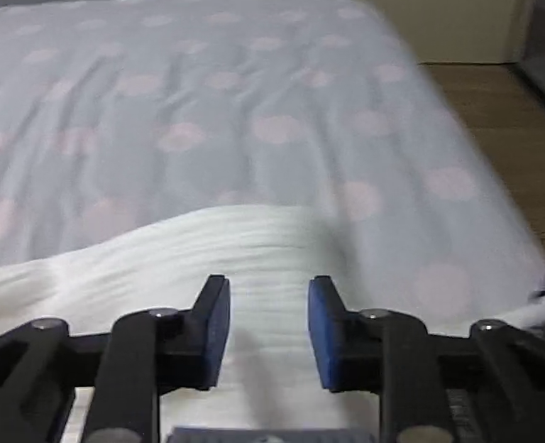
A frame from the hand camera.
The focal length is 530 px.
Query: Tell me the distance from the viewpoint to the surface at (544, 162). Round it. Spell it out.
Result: one hundred fifty-five centimetres
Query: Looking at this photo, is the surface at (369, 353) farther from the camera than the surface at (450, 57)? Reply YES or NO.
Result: NO
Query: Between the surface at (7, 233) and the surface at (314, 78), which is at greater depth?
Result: the surface at (314, 78)
